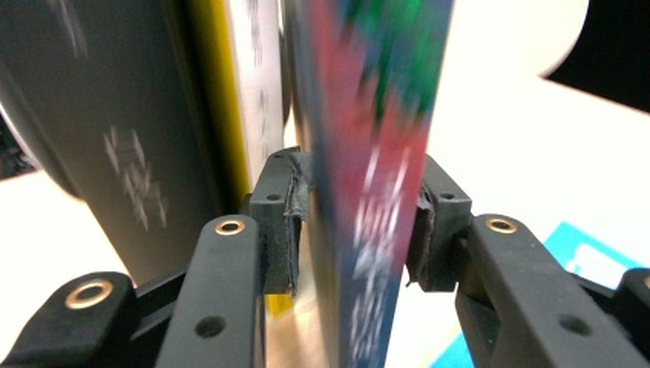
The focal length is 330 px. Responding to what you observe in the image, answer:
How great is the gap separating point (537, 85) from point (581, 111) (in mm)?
79

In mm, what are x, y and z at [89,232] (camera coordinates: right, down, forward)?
(-175, 36, 246)

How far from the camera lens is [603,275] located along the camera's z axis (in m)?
0.21

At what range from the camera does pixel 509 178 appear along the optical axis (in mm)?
290

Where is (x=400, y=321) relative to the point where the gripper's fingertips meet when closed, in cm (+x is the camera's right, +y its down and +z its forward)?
(3.3, 7.6, 7.8)

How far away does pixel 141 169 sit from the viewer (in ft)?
0.32

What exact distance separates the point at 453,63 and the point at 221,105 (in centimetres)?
20.8

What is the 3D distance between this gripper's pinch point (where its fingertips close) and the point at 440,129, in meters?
0.28

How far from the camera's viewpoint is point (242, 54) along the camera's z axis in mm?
96

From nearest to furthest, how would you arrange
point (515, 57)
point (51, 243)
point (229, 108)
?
point (229, 108), point (515, 57), point (51, 243)

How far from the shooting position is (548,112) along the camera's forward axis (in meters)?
0.39

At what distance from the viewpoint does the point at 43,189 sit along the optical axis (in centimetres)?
28.6

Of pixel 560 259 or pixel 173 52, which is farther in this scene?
pixel 560 259

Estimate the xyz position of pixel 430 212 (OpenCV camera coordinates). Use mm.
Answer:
(25, 7, 79)

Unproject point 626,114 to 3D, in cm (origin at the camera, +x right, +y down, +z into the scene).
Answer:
(35.1, -8.2, 38.5)

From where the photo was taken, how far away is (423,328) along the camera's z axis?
0.18m

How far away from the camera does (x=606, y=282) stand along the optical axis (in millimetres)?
207

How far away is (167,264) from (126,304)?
0.06 metres

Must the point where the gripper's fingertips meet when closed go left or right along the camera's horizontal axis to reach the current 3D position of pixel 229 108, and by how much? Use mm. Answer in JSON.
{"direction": "left", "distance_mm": 40}

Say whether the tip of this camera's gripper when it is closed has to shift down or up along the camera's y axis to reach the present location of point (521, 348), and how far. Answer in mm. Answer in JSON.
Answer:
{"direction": "down", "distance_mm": 23}

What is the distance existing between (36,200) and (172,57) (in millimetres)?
279

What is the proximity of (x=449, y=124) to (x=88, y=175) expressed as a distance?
0.35 meters

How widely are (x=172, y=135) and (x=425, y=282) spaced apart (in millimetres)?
82

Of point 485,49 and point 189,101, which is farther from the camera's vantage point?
point 485,49

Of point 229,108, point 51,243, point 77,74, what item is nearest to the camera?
point 77,74

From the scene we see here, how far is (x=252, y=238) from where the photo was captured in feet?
0.22

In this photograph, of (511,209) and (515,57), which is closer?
(515,57)
